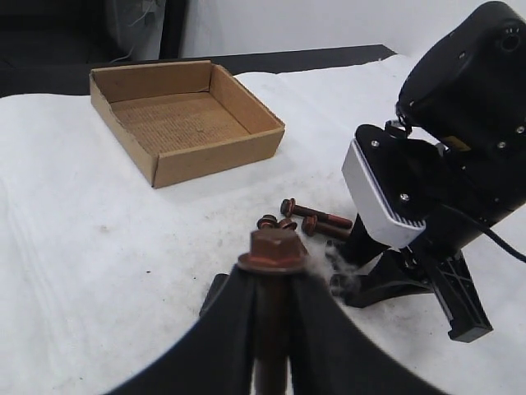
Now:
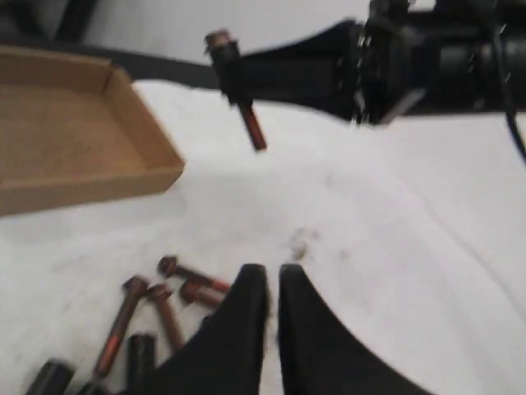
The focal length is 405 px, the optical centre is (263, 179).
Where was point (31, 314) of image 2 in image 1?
[197, 249]
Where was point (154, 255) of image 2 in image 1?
[275, 203]
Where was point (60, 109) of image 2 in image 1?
[181, 108]
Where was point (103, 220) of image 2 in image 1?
[230, 182]
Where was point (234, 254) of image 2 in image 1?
[342, 196]
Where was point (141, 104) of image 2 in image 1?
[240, 88]
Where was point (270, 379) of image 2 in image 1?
hidden
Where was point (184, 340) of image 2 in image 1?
[313, 261]
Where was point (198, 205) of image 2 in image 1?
[303, 162]
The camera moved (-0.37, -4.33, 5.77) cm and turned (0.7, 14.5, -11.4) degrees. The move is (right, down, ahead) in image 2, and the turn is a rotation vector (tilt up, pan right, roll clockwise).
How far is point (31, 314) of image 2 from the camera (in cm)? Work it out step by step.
In image 1: (197, 249)
Lens distortion: small
Without the rotation = (197, 249) rotated by (-0.7, -14.5, 11.4) degrees = (70, 234)
Shift in y = 234 - 314 = -80 px
Pixels from centre = 234 - 179 = 55 px
Depth = (focal length * move down - pixels from centre * move ahead) / shift = (405 * (-4.33) - 55 * 5.77) / (-80) = (-1753.65 - 317.35) / (-80) = -2071 / (-80) = 25.9 cm
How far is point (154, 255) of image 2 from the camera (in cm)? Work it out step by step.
In image 1: (275, 203)
Lens distortion: small
Without the rotation = (275, 203) rotated by (-0.7, -14.5, 11.4) degrees = (166, 200)
Shift in y = 200 - 255 = -55 px
Pixels from centre = 200 - 179 = 21 px
Depth = (focal length * move down - pixels from centre * move ahead) / shift = (405 * (-4.33) - 21 * 5.77) / (-55) = (-1753.65 - 121.17) / (-55) = -1874.82 / (-55) = 34.1 cm
